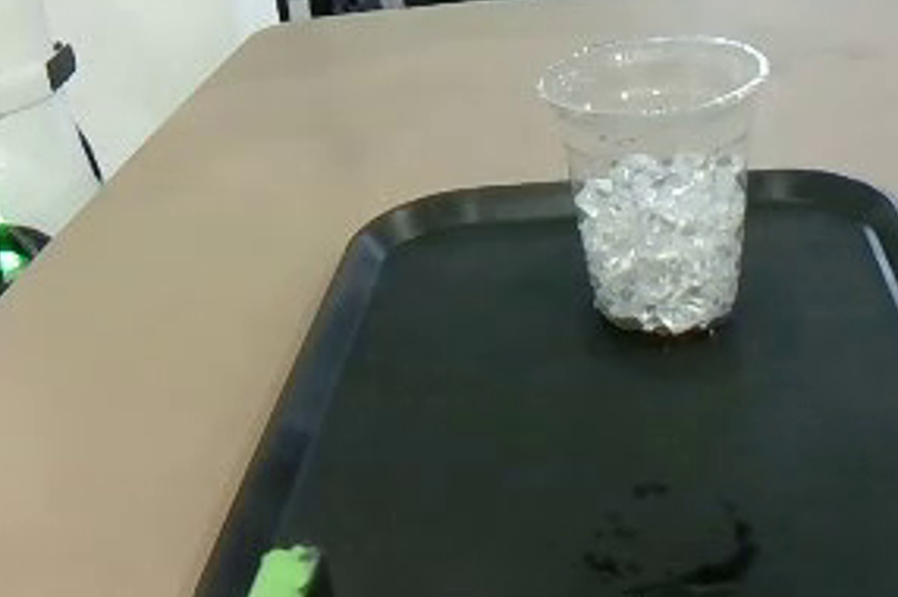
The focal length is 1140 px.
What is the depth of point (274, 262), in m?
0.556
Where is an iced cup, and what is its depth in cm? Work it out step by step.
Position in the image: (651, 190)
Edges: (654, 39), (654, 334)
Apparent size = 334 - 39 = 295 px
Physical size ≈ 11.6 cm
Distance from the camera = focal length · physical size / apparent size = 1140 · 11.6 / 295 = 44.8 cm
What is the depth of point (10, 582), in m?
0.348
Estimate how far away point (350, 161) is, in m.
0.671
